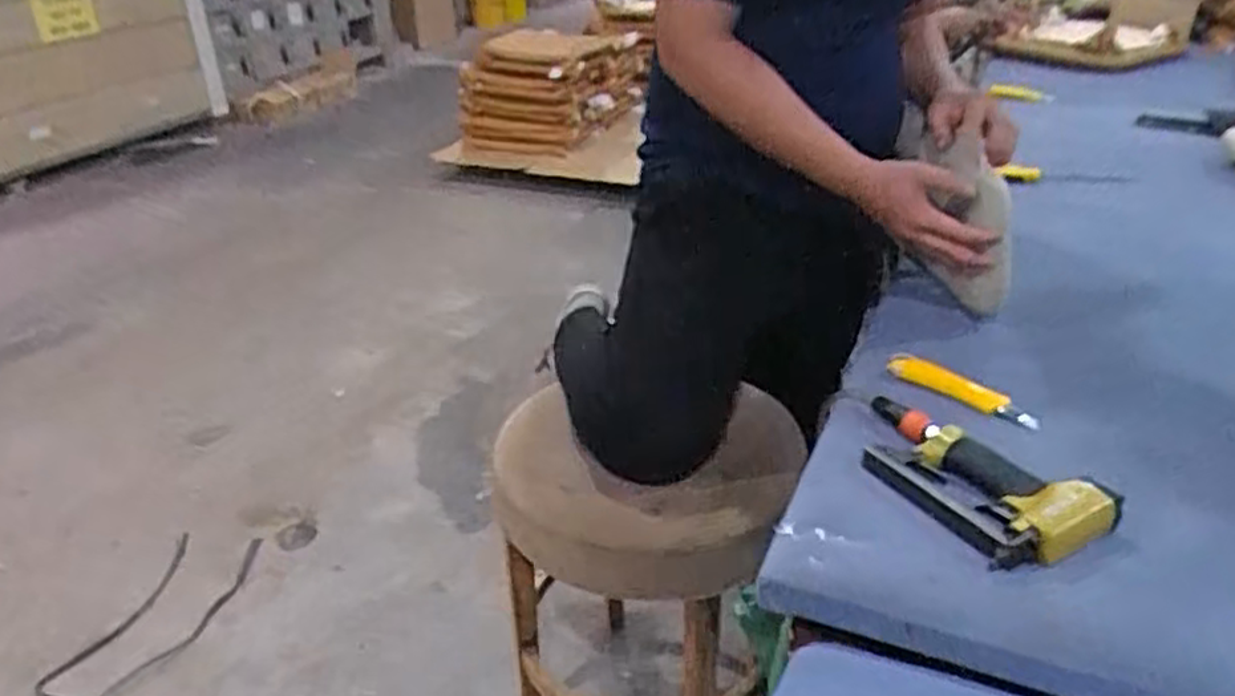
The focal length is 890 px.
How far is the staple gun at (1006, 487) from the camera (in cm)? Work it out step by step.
Edges: (870, 407), (1122, 509)
Actual size ≈ 25.9 cm
Size in pixels = √((1122 - 870)² + (509 - 407)²) = 272 px
Distance from the camera = focal length × actual size / size in pixels = 890 × 25.9 / 272 = 84.7 cm
